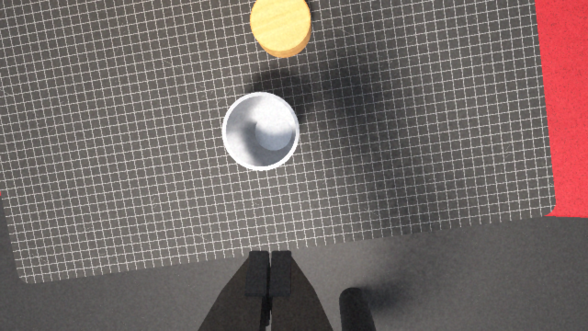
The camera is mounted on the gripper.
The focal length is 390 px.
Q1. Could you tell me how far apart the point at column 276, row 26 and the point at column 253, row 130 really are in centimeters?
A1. 10.9

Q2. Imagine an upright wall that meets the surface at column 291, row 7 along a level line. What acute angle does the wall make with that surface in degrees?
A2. 90

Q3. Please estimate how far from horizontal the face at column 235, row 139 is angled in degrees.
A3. 84

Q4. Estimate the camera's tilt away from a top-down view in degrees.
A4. 6

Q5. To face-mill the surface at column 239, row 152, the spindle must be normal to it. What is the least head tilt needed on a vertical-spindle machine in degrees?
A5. 83

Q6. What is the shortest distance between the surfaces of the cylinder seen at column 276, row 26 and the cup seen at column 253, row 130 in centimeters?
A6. 5.3

